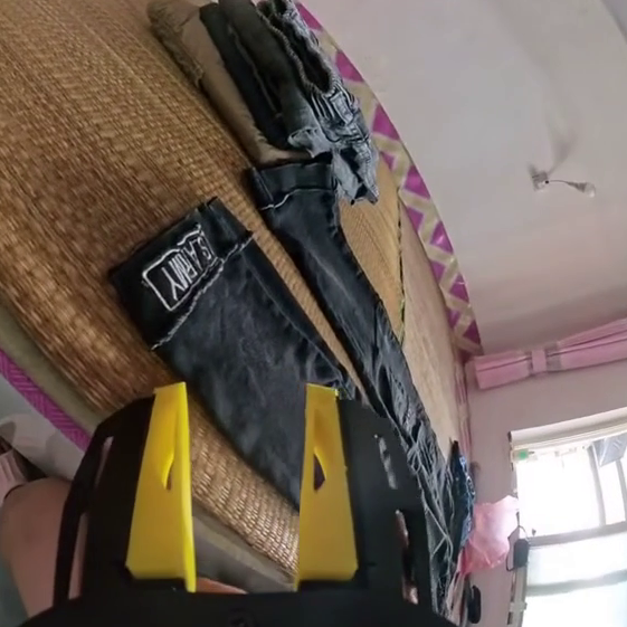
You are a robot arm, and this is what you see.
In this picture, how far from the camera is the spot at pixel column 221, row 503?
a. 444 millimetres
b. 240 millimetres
b
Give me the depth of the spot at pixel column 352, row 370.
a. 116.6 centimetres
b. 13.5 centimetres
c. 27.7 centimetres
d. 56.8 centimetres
d
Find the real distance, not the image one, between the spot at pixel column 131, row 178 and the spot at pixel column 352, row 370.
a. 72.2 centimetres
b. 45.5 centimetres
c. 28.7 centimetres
b
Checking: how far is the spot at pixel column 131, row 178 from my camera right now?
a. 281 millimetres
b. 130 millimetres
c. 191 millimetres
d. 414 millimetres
a
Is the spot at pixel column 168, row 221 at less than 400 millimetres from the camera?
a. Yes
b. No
a
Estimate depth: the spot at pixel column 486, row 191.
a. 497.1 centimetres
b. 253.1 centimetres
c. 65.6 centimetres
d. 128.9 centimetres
b
